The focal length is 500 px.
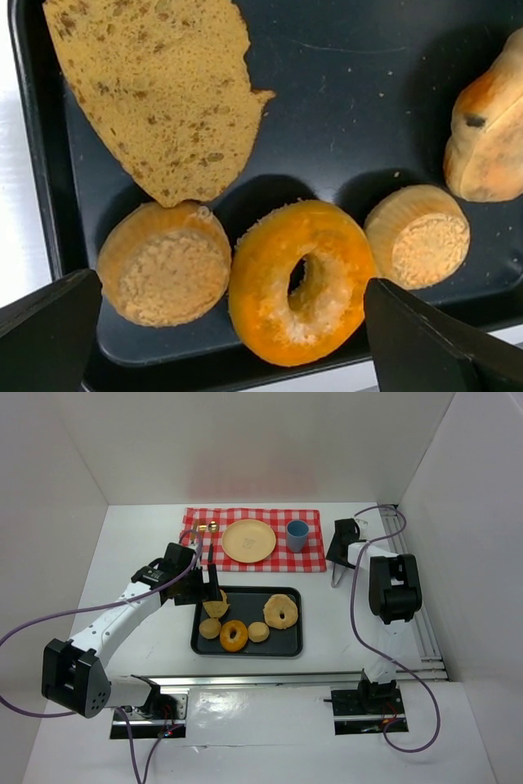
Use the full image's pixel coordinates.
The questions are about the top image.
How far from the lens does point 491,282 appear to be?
0.37m

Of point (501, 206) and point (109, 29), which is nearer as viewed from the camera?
point (109, 29)

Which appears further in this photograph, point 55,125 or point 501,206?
point 501,206

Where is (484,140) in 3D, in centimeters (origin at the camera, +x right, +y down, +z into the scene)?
(12.0, -2.9, 27.2)

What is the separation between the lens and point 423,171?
314mm

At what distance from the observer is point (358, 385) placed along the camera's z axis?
35.6 cm

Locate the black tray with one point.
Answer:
(349,84)

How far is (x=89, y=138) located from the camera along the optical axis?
240 mm

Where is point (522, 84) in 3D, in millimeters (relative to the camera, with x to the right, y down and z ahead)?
(133, -57, 259)

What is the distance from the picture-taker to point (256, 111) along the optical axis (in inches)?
9.49

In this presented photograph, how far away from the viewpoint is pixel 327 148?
286 millimetres

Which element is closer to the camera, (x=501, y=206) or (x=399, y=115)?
(x=399, y=115)

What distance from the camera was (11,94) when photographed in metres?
0.22

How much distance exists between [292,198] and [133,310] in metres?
0.11

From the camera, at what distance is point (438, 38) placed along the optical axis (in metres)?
0.29

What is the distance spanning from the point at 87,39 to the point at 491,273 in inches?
12.30

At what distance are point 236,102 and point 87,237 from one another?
0.10m

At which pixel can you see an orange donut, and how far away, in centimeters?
[300, 280], 29.7 centimeters

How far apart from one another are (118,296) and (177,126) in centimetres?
8.4
